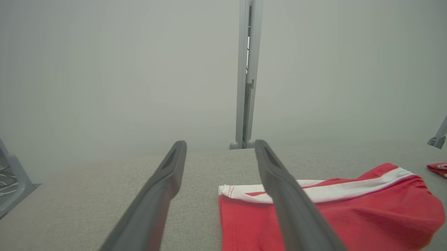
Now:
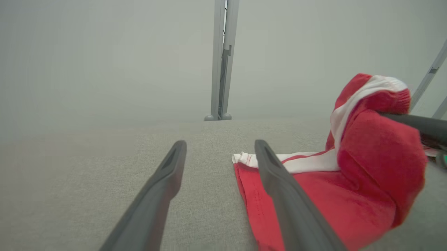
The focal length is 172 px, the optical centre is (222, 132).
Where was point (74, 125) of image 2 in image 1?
[116, 153]
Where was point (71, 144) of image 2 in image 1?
[122, 172]
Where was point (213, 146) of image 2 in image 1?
[243, 175]
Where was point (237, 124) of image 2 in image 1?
hidden
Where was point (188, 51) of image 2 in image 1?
[215, 86]
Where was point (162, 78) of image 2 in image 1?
[192, 111]
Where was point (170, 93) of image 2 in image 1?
[199, 123]
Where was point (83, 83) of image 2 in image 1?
[126, 117]
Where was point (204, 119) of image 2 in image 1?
[229, 146]
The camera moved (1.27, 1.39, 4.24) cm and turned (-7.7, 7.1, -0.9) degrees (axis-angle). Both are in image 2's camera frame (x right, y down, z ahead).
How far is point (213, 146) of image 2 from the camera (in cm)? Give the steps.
Match in image 1: (243, 175)
Lens distortion: small
With the camera's turn undone = (243, 175) rotated by (7.7, -7.1, 0.9) degrees = (221, 151)
Shift in x = 221 - 213 = 8 px, too small to triangulate
Estimated depth ~ 31.4 cm
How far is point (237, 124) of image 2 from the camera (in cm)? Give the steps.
Match in image 1: hidden, so can't triangulate
Estimated depth ~ 40.9 cm
